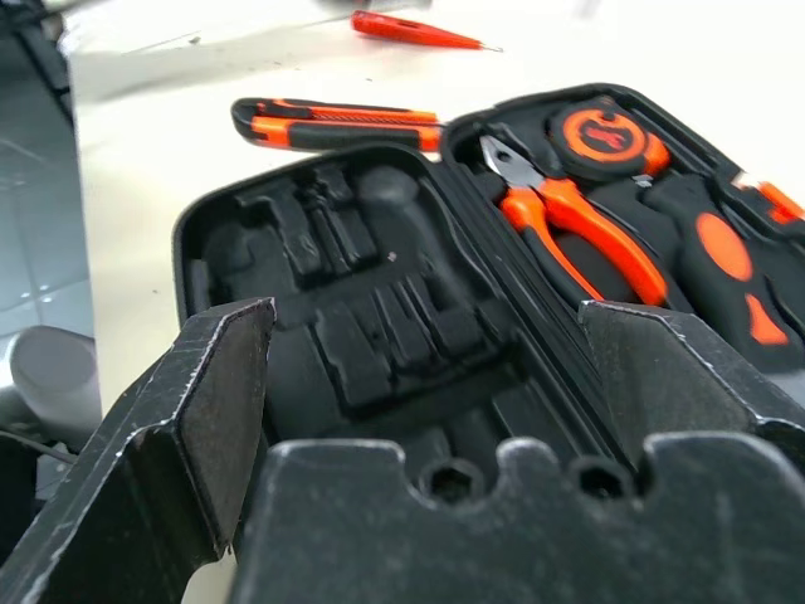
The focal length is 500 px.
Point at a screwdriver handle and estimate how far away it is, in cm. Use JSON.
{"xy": [725, 286], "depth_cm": 21.3}
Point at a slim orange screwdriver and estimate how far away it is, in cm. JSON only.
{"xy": [372, 24], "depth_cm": 37.9}
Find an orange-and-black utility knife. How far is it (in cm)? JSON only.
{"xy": [283, 122], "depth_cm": 30.6}
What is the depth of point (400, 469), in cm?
4.9
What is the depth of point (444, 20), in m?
0.397
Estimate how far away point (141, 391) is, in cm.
6.2
